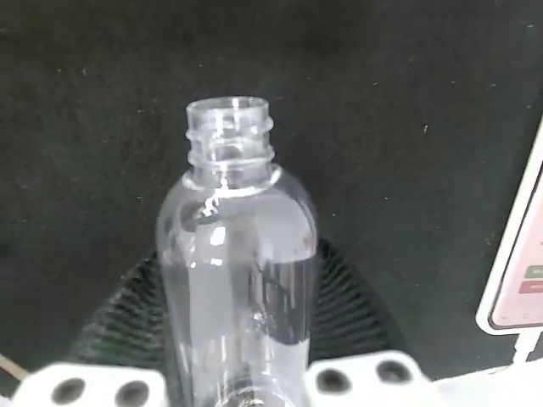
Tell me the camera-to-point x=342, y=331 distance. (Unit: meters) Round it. 0.09
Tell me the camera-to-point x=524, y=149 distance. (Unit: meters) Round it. 0.18
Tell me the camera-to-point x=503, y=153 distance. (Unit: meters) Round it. 0.18
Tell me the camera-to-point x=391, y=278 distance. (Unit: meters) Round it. 0.19
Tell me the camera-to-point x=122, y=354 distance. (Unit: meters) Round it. 0.08
